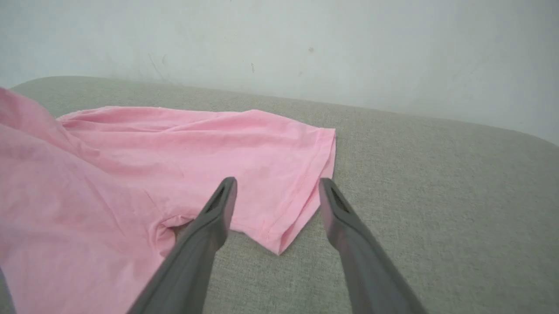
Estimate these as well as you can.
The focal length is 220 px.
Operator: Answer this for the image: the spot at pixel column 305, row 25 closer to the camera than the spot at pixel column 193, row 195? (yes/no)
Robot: No.
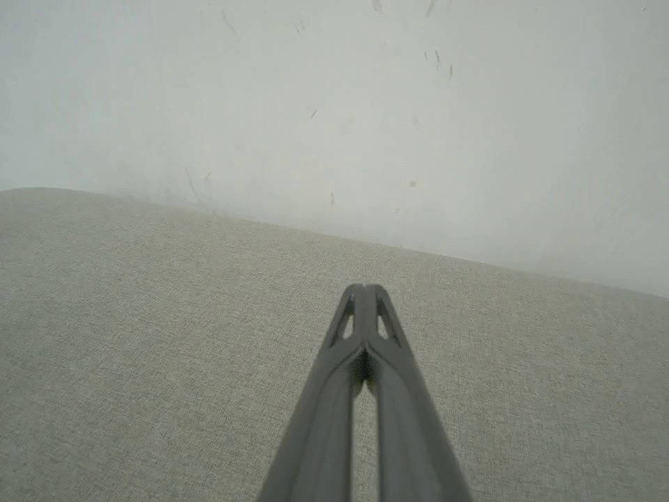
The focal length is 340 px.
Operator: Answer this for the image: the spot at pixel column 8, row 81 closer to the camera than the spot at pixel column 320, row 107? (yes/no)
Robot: No.
